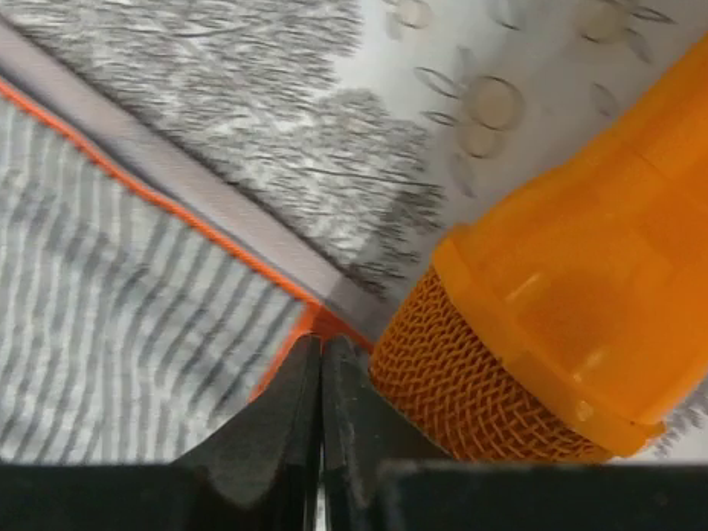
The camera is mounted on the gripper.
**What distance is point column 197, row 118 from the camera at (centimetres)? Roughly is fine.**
16 cm

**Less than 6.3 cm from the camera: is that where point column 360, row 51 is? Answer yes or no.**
No

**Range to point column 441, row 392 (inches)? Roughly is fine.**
4 in

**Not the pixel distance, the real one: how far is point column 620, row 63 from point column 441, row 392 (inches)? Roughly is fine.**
3 in

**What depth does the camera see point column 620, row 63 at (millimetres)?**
126 mm

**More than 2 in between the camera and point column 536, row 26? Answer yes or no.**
Yes

